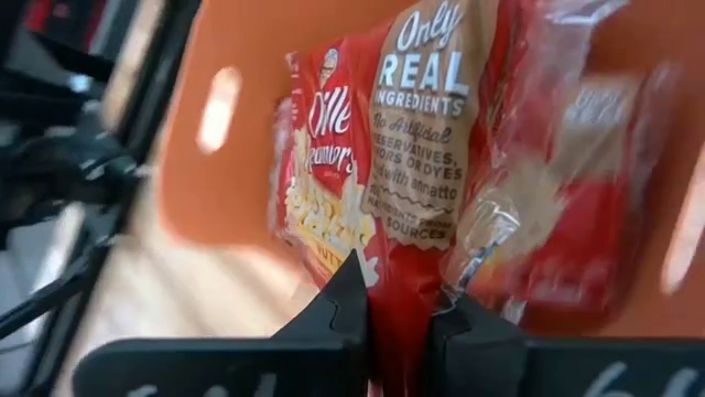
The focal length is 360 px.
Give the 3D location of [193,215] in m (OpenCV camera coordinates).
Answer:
(-0.106, 0.010, 0.241)

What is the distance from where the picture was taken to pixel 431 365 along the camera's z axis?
7.1 centimetres

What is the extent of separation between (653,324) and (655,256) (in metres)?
0.04

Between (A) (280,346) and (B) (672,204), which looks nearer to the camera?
(A) (280,346)

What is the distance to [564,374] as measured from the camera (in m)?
0.04

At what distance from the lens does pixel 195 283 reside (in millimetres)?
411

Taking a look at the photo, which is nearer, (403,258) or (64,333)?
(403,258)

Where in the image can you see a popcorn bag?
[386,165]

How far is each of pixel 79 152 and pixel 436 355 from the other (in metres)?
0.53

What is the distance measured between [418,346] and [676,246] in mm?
189

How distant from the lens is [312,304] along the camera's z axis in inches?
2.72

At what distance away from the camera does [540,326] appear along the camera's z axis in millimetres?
180

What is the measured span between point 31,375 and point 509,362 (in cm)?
76.8

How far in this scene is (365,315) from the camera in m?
0.07

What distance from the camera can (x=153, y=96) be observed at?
0.48 metres

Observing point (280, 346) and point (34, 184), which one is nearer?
point (280, 346)

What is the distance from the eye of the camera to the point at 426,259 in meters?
0.08

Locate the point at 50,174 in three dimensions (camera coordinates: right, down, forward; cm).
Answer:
(-34.6, -3.0, 40.7)
